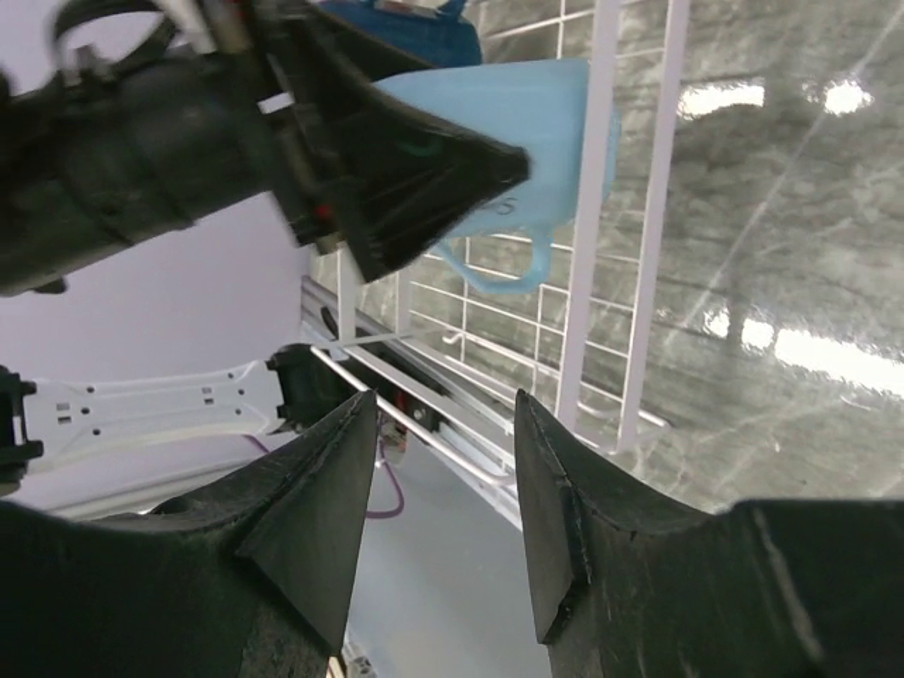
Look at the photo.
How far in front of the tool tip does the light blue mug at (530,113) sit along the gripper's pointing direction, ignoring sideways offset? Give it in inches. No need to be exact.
6 inches

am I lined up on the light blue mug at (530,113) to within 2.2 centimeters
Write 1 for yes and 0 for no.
0

